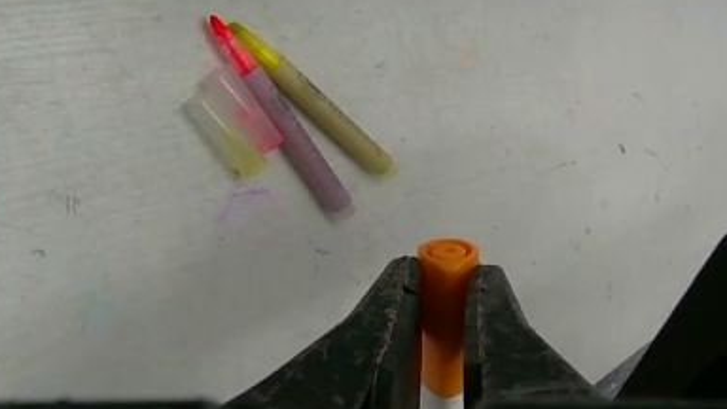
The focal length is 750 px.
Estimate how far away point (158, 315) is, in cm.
28.7
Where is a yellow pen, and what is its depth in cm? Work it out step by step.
Location: (290, 80)
Edges: (230, 23), (389, 174)
Apparent span = sqrt((389 - 230)^2 + (174 - 23)^2) = 219 px
True span ≈ 10.2 cm
Depth = focal length * true span / apparent span = 750 * 10.2 / 219 = 34.9 cm
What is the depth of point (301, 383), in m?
0.086
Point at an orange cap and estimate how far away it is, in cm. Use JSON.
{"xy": [445, 260], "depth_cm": 13.8}
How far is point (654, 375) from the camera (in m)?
0.206
